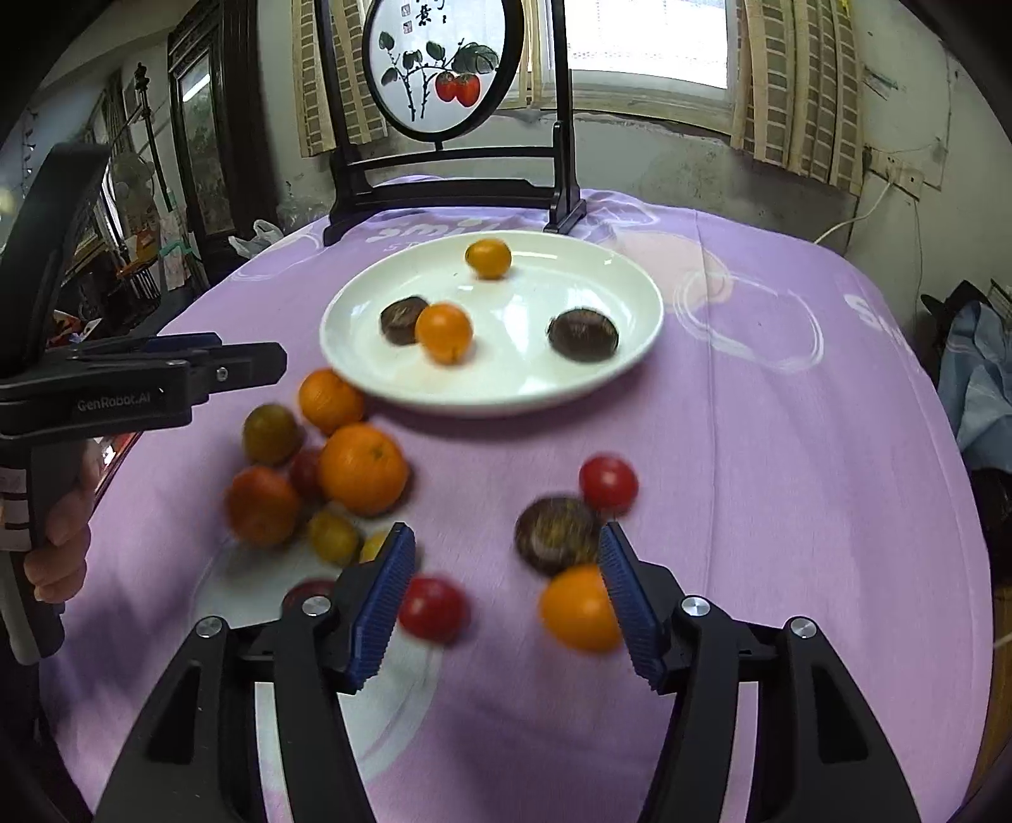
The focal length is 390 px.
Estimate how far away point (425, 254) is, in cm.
34.7
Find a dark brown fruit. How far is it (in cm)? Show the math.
Position in the image: (581, 335)
Opposite edges: (552, 319), (615, 351)
Apparent span = sqrt((615 - 552)^2 + (351 - 319)^2) = 71 px
Physical span ≈ 4.6 cm
Depth = focal length * physical span / apparent span = 390 * 4.6 / 71 = 25.3 cm
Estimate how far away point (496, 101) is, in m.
0.309
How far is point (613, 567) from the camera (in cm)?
10.3
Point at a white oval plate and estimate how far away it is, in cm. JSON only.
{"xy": [511, 373], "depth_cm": 25.0}
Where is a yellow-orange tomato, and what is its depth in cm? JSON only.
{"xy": [577, 613], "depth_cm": 13.0}
